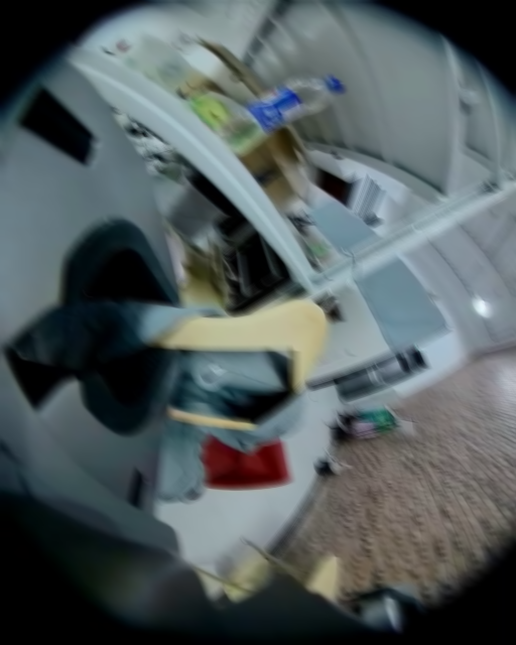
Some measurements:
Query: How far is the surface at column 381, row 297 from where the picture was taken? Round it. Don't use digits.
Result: one hundred eleven centimetres
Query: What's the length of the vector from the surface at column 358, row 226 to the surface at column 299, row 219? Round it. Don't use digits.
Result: seventy-two centimetres
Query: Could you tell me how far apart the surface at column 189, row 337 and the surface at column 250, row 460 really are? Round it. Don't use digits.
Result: forty-three centimetres
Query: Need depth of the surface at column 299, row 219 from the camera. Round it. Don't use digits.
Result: one hundred thirty-five centimetres
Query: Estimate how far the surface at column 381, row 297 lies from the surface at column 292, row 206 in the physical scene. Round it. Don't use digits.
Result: one hundred ninety-eight centimetres
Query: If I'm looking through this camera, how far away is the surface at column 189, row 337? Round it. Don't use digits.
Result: nine centimetres
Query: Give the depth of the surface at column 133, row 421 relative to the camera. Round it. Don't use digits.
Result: four centimetres
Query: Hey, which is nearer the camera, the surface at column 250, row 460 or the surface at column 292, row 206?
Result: the surface at column 250, row 460
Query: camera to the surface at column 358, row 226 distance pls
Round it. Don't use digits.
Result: one hundred thirty-nine centimetres
